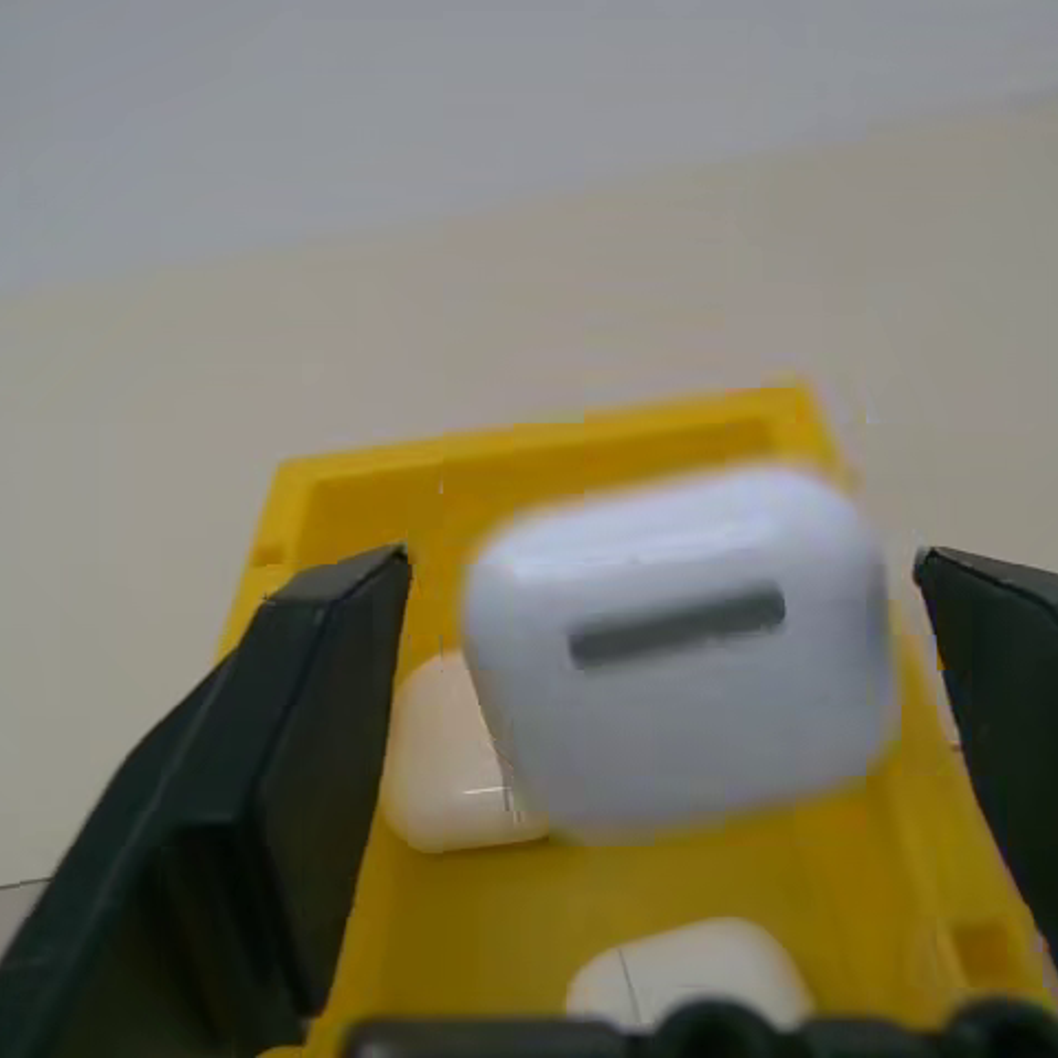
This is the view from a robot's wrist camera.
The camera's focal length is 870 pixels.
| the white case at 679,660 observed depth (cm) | 9 |
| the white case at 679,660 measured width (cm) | 4 |
